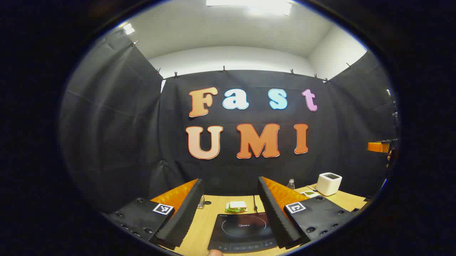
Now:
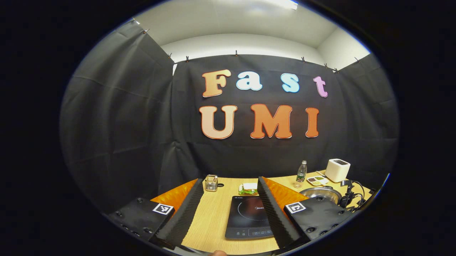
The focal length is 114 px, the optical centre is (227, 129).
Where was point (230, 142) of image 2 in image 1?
[217, 161]
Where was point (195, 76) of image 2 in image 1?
[182, 94]
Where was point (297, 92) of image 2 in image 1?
[285, 108]
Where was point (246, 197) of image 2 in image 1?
[231, 215]
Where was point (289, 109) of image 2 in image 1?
[276, 127]
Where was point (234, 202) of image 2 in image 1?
[219, 219]
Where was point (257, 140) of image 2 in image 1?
[243, 160]
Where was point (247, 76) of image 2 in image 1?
[233, 94]
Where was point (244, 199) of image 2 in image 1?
[229, 217]
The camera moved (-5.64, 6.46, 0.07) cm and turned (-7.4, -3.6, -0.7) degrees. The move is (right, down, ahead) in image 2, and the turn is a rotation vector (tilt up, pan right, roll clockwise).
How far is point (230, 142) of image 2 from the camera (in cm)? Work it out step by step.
Same point in image 1: (217, 161)
Lens distortion: too large to triangulate
Estimated depth ≈ 90.2 cm
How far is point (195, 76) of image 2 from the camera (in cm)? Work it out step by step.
Same point in image 1: (182, 94)
Lens distortion: too large to triangulate
Estimated depth ≈ 96.7 cm
